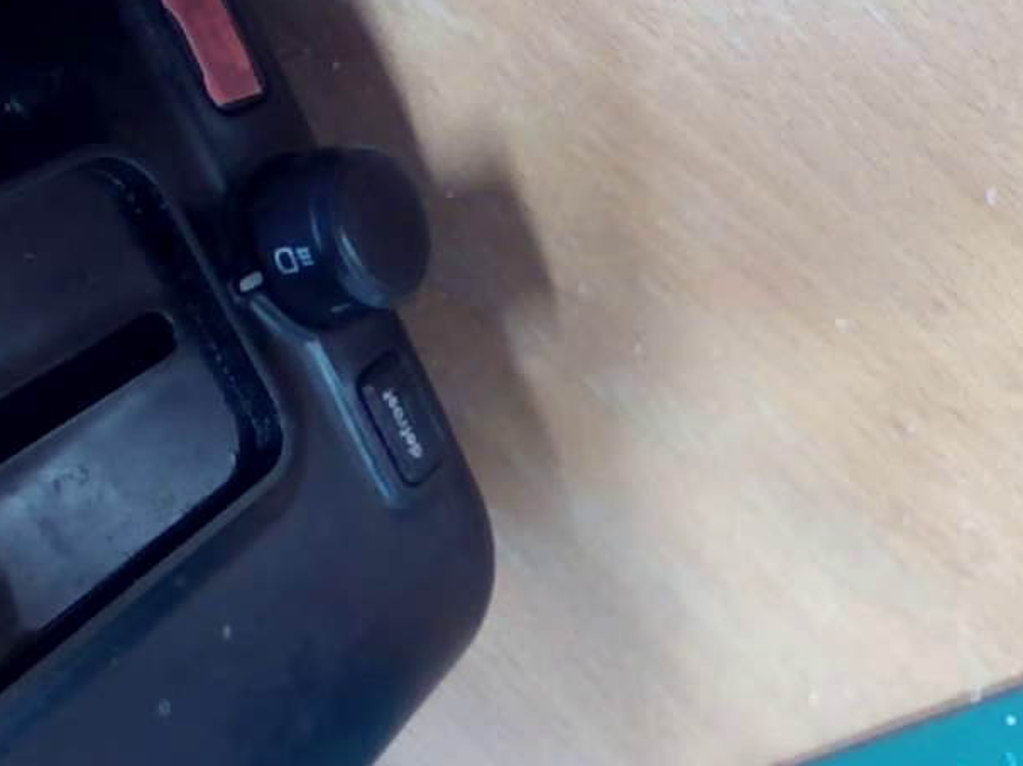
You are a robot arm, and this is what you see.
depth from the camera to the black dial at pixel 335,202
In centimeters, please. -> Close to 25.3 centimeters.
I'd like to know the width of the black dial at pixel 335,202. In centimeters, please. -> 3.8 centimeters or so.
